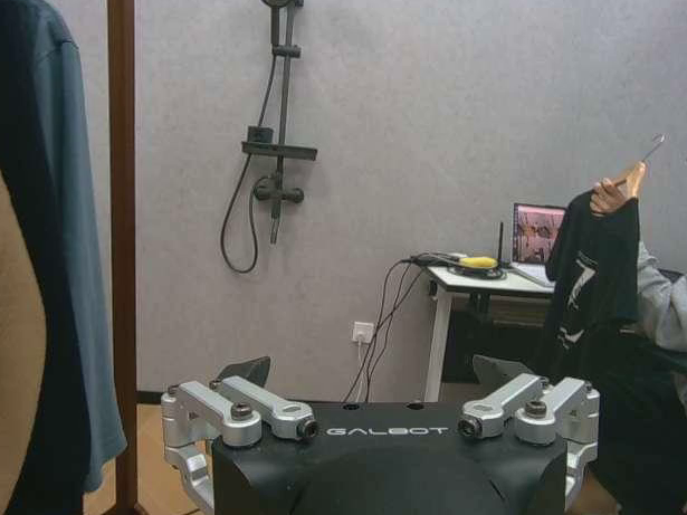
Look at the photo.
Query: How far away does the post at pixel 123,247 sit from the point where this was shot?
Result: The post at pixel 123,247 sits about 98.9 cm away.
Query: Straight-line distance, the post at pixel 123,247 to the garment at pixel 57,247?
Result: ~53.7 cm
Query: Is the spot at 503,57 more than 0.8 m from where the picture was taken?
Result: Yes.
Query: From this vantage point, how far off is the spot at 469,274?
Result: I'd say 148.0 cm.
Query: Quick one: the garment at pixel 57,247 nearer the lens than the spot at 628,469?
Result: Yes.
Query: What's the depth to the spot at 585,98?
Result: Maybe 177.0 cm.
